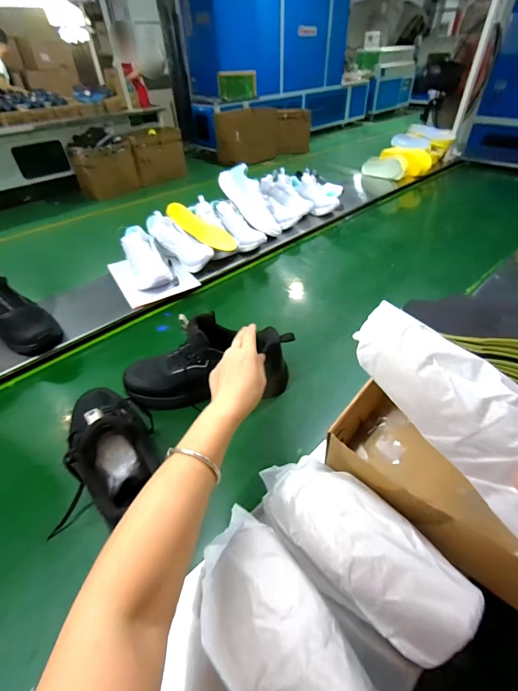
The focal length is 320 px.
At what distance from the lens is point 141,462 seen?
45.4cm

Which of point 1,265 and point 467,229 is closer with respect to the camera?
point 467,229

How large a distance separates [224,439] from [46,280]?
187.9 centimetres

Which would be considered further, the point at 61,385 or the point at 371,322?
the point at 61,385

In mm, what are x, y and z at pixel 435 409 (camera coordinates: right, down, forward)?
(139, 51, 255)

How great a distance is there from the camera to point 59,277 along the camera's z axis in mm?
1840

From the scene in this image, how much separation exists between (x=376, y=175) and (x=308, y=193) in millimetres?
420

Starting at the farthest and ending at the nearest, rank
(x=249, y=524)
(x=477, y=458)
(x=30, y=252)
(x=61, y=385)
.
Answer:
1. (x=30, y=252)
2. (x=61, y=385)
3. (x=249, y=524)
4. (x=477, y=458)

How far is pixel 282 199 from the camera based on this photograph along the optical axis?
1.152 meters

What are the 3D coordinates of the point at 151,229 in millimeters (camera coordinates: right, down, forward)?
(-296, -318, 888)

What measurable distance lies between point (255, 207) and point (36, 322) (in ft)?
2.250

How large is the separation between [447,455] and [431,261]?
3.912ft

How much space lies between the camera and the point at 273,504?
414 mm

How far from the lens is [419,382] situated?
0.856 feet

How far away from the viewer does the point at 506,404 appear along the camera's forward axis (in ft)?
0.756

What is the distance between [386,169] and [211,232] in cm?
90.1

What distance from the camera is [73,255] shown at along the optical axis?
1865mm

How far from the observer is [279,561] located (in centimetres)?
35.3

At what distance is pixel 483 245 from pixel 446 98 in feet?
3.877

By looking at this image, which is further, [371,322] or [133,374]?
[133,374]

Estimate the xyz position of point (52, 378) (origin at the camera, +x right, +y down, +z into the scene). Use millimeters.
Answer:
(-434, 69, 679)

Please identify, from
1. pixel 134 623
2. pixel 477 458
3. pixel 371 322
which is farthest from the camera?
pixel 371 322

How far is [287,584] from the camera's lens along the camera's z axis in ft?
1.086
